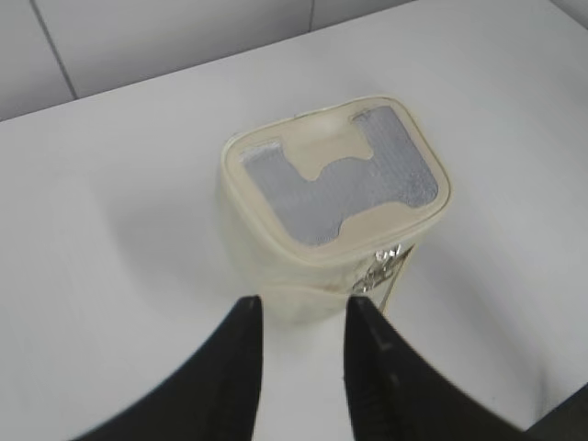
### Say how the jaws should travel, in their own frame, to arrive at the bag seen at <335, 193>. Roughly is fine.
Shift 3 centimeters right, 4 centimeters down and 23 centimeters forward.

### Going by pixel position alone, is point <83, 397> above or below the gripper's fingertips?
In the frame, point <83, 397> is below the gripper's fingertips.

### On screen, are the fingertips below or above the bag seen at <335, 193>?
In the image, the fingertips are below the bag seen at <335, 193>.

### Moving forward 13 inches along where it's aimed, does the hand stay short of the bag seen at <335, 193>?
no

